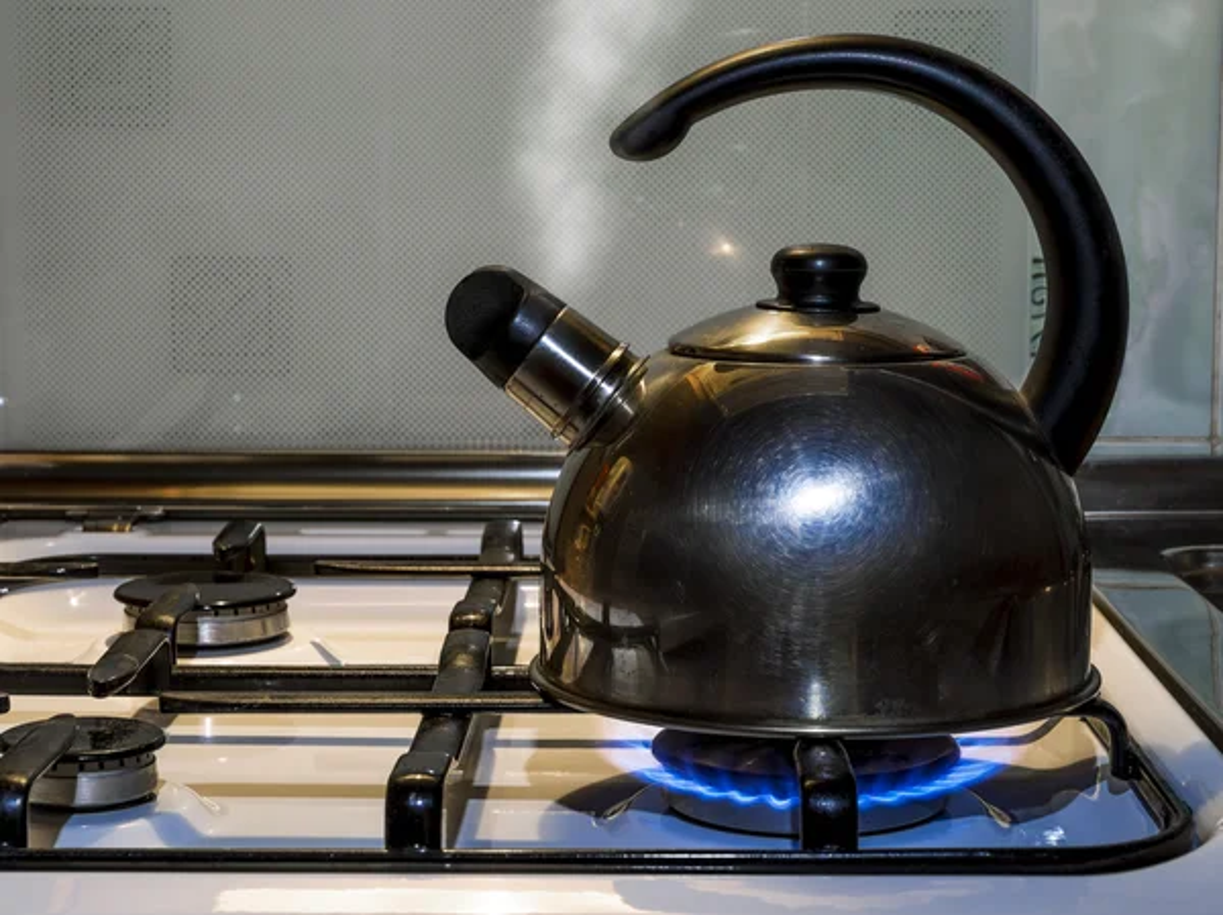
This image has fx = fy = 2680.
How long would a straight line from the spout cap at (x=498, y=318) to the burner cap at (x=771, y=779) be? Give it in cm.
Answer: Close to 18.5cm.
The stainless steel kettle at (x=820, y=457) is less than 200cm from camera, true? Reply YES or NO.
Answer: YES.
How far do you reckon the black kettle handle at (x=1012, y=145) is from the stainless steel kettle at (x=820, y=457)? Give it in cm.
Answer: Around 13.6cm, point to point.
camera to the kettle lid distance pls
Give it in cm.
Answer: Its depth is about 95.0cm.
